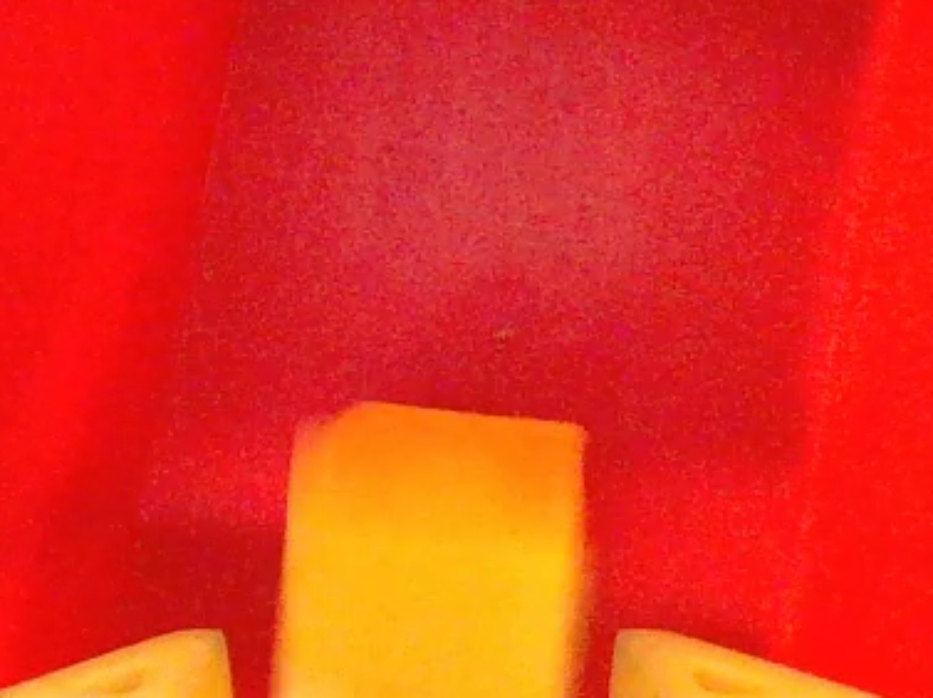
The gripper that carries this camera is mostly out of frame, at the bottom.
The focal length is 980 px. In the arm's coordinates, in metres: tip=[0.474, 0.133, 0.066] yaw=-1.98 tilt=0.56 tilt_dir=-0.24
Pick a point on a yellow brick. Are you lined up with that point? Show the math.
Yellow brick: pixel (429, 612)
Where the gripper would land: (427, 666)
Error right in the image ≈ 0.000 m
Error up in the image ≈ 0.005 m
Image right, in the arm's axes = (cos(yaw), sin(yaw)) = (cos(-1.98), sin(-1.98)) = (-0.398, -0.917)
Image up, in the arm's axes = (-sin(yaw), cos(yaw)) = (0.917, -0.398)
Move = error right × image right + error up × image up = 0.000 × (-0.398, -0.917) + 0.005 × (0.917, -0.398) = (0.005, -0.002) m
New position = tip + move = (0.474, 0.133) + (0.005, -0.002) = (0.479, 0.131) m
Length of the move = √(0.005² + (-0.002)²) = 0.005 m
Lined up (within 0.02 m)? 0.005 < 0.02, so yes
